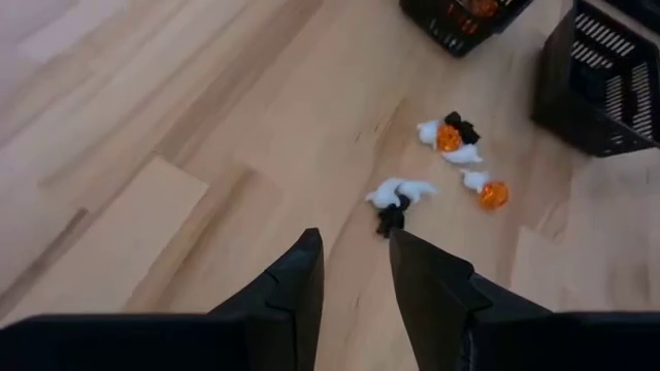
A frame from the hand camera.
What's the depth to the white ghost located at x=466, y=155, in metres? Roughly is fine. 0.29 metres
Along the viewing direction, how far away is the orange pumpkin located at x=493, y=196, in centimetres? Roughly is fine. 28 centimetres
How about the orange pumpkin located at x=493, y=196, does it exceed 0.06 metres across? no
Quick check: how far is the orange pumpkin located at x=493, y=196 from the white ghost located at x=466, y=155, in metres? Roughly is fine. 0.04 metres
